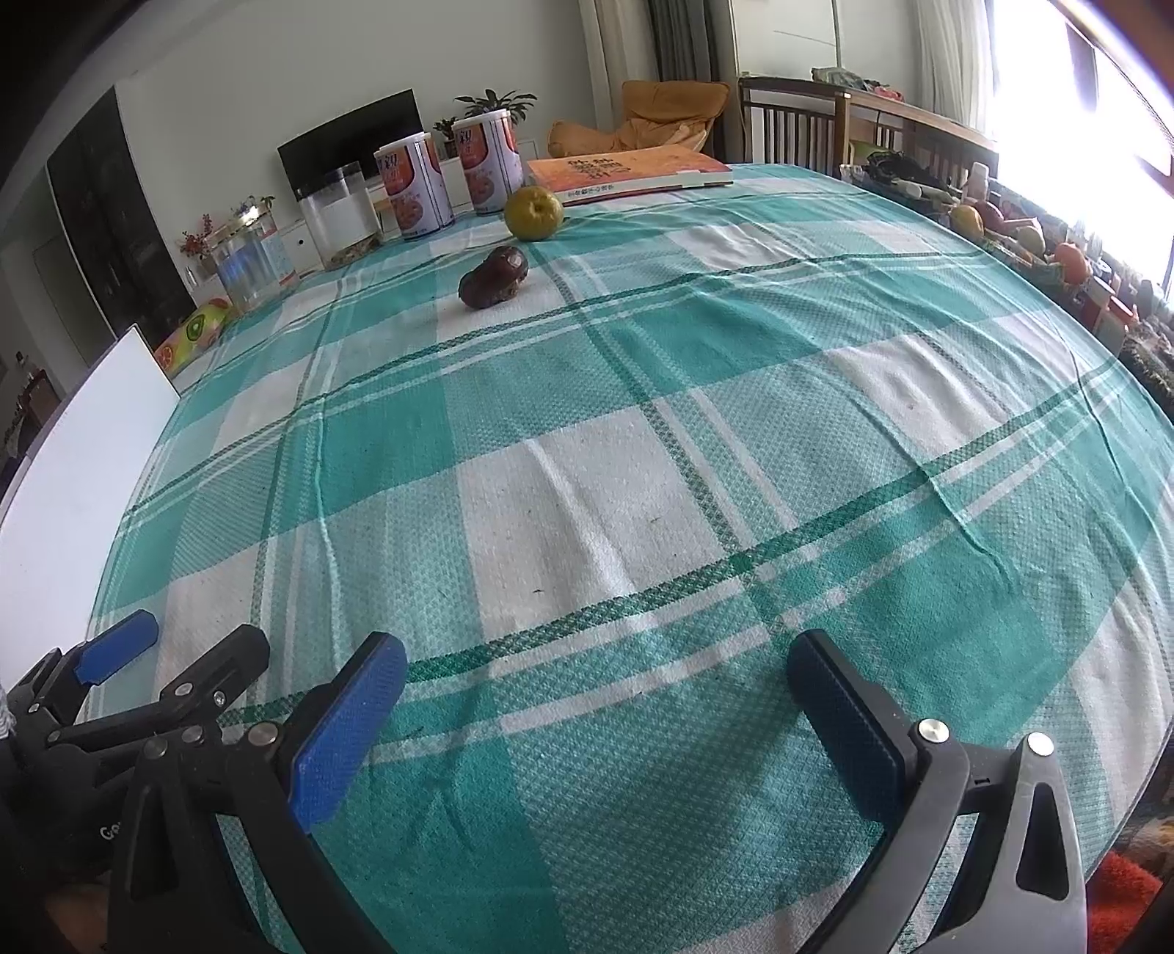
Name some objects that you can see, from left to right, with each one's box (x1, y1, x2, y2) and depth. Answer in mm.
1. white box: [280, 219, 323, 275]; 1944 mm
2. clear glass jar: [296, 162, 382, 269]; 370 mm
3. red white can: [374, 132, 453, 238]; 336 mm
4. red white can: [453, 109, 525, 214]; 365 mm
5. dark red date: [459, 245, 528, 310]; 231 mm
6. yellow green fruit: [504, 186, 564, 241]; 298 mm
7. orange book: [528, 145, 733, 205]; 375 mm

